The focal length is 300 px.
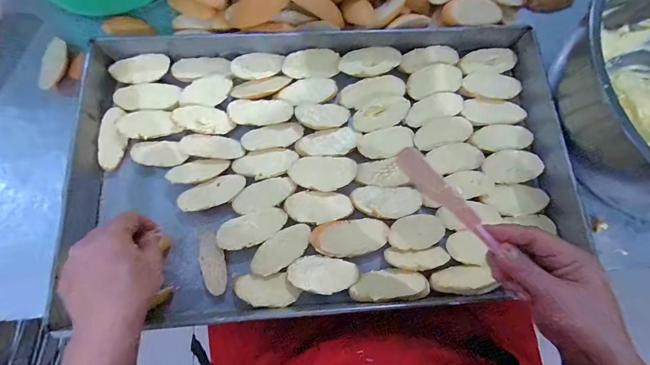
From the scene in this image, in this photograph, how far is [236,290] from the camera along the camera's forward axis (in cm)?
35.7

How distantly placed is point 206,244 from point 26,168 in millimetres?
277

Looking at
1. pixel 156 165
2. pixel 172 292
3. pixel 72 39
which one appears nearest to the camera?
pixel 172 292

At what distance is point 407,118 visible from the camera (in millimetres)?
419

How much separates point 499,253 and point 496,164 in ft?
0.579

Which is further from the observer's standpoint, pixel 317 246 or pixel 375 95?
pixel 375 95

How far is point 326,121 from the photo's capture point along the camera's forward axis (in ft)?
1.354

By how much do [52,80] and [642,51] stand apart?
90.5 cm

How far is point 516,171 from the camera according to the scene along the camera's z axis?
0.410 m

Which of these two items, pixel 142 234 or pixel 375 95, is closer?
pixel 142 234

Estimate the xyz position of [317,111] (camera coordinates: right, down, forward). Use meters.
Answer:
(-0.010, -0.098, 0.413)

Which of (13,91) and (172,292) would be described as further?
(13,91)

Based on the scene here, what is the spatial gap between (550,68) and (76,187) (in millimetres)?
661

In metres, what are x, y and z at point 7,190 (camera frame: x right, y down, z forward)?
(-0.421, 0.011, 0.398)

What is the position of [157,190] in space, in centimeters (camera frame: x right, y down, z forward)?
(-22.1, 1.1, 39.5)

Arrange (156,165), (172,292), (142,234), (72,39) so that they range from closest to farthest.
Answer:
(142,234)
(172,292)
(156,165)
(72,39)

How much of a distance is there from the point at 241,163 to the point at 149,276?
0.561 feet

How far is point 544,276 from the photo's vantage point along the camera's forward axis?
0.816ft

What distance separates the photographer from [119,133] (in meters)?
0.395

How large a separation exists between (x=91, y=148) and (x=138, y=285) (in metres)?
0.226

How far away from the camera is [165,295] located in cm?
35.6

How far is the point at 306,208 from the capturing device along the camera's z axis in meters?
0.387

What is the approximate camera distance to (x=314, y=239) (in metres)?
0.368
